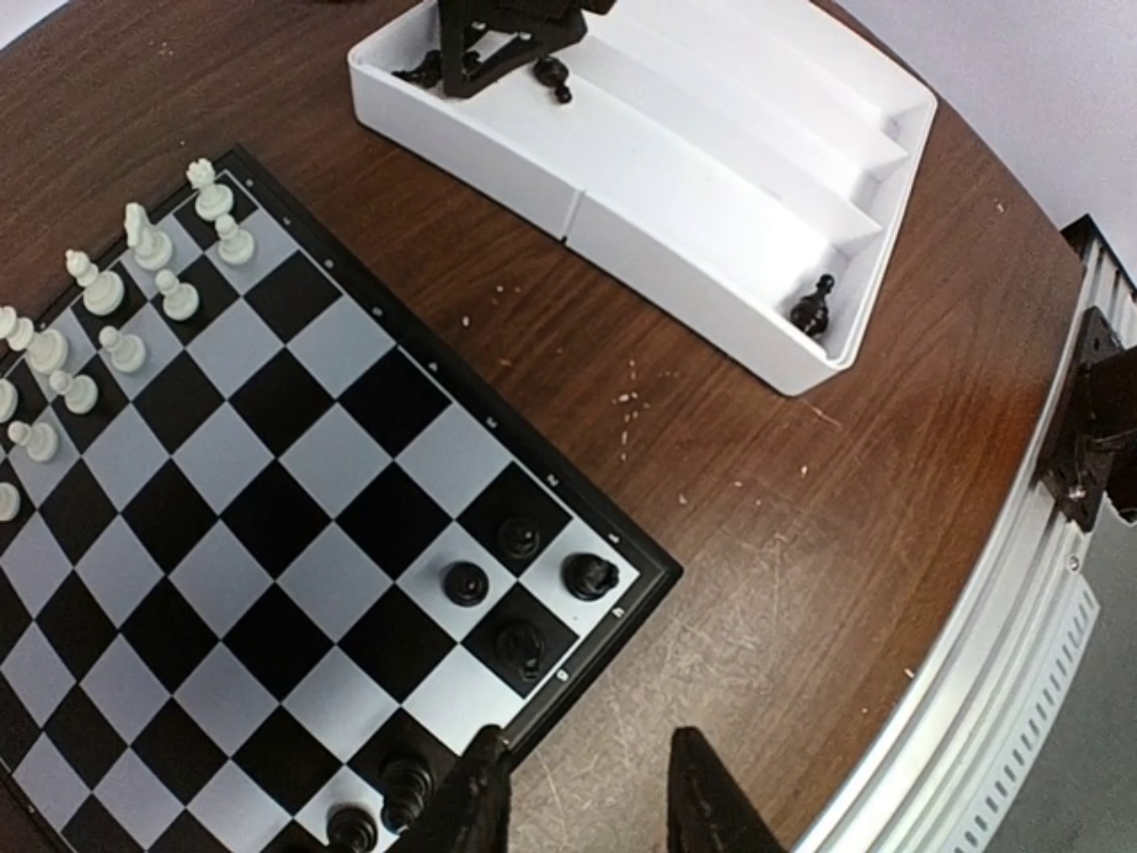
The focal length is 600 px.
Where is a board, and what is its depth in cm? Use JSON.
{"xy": [231, 629], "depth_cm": 18.4}
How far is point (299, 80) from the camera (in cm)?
26.1
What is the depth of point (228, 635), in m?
0.18
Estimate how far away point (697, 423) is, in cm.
26.2
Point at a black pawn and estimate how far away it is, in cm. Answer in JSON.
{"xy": [590, 576], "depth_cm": 21.3}
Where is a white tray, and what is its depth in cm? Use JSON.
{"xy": [729, 160], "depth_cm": 29.7}
